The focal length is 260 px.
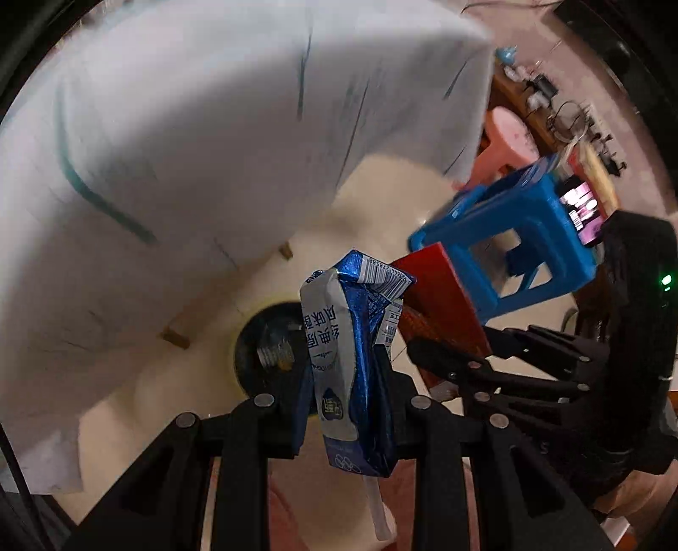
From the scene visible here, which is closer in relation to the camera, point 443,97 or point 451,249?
point 443,97

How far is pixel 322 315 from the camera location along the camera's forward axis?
98 millimetres

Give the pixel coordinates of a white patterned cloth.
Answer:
[212,127]

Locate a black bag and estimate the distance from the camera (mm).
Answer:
(271, 348), 617 mm

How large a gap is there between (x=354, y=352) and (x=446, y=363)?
2.68 inches

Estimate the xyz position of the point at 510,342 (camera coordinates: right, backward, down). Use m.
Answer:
(0.113, -0.141, 0.036)

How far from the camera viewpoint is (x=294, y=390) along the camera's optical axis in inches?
3.28

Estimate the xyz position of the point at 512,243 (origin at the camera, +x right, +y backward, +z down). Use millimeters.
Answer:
(739, -911, -182)

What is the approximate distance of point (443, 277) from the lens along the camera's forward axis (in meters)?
0.14

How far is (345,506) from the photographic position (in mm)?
591

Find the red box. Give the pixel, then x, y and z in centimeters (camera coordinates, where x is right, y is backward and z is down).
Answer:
[441,305], at (5.9, -14.0, 1.1)

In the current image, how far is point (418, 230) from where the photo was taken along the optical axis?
786mm

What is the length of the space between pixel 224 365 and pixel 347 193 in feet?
2.02

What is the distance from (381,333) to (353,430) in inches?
2.02

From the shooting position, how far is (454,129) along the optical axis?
0.777 ft

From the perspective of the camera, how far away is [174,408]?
0.58 metres

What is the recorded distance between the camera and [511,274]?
0.86m

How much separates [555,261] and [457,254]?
0.882 ft

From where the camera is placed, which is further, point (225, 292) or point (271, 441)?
point (225, 292)

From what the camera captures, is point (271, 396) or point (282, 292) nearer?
point (271, 396)
